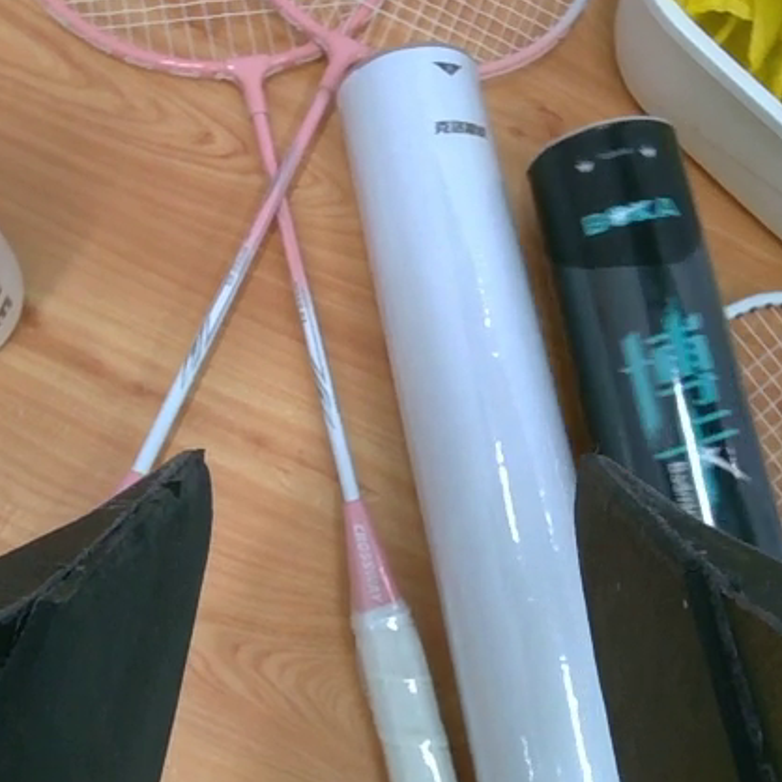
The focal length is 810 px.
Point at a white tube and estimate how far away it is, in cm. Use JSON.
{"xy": [474, 345], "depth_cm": 31.6}
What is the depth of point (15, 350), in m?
0.338
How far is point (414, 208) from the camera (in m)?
0.326
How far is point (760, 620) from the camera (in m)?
0.076
